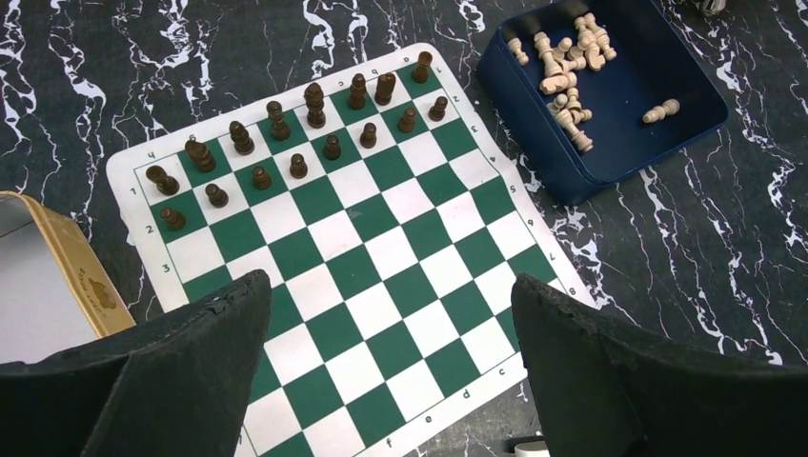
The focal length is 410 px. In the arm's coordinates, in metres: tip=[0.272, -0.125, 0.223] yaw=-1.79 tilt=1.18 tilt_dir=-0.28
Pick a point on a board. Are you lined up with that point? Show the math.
Board: at (391, 242)
Going straight down, the gripper lands at: (353, 325)
Offset right in the image ~ 0.030 m
Offset up in the image ~ 0.072 m
Image right, in the arm's axes = (cos(yaw), sin(yaw)) = (cos(-1.79), sin(-1.79)) = (-0.217, -0.976)
Image up, in the arm's axes = (-sin(yaw), cos(yaw)) = (0.976, -0.217)
Move = offset right * image right + offset up * image up = 0.030 * (-0.217, -0.976) + 0.072 * (0.976, -0.217) = (0.064, -0.045) m
Target = tip + move = (0.272, -0.125) + (0.064, -0.045) = (0.336, -0.170) m
Distance to move = sqrt(0.064**2 + (-0.045)**2) = 0.078 m
Lined up (within 0.02 m)? 0.078 >= 0.02, so no
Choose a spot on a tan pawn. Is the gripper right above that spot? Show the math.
Tan pawn: at (657, 113)
Going straight down, the gripper lands at: (353, 325)
Offset right in the image ~ 0.313 m
Offset up in the image ~ 0.222 m
Image right, in the arm's axes = (cos(yaw), sin(yaw)) = (cos(-1.79), sin(-1.79)) = (-0.217, -0.976)
Image up, in the arm's axes = (-sin(yaw), cos(yaw)) = (0.976, -0.217)
Move = offset right * image right + offset up * image up = 0.313 * (-0.217, -0.976) + 0.222 * (0.976, -0.217) = (0.149, -0.354) m
Target = tip + move = (0.272, -0.125) + (0.149, -0.354) = (0.421, -0.479) m
Distance to move = sqrt(0.149**2 + (-0.354)**2) = 0.384 m
Lined up (within 0.02 m)? 0.384 >= 0.02, so no
